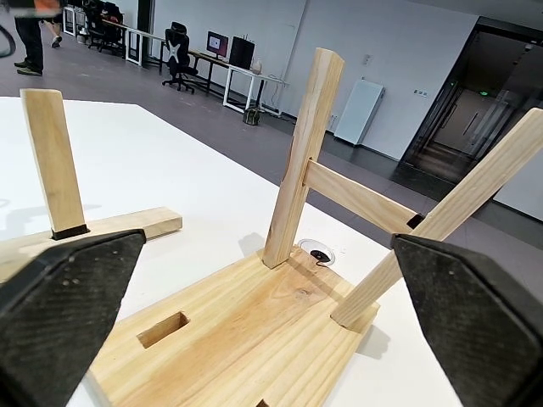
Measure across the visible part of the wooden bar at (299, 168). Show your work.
Real size ≈ 21.0 cm
Endpoints: (272, 267), (331, 52)
Size in the image = √((331 - 272)² + (267 - 52)²) = 223 px
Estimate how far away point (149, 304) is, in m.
0.225
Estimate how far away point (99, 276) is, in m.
0.070
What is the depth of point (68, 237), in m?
0.234
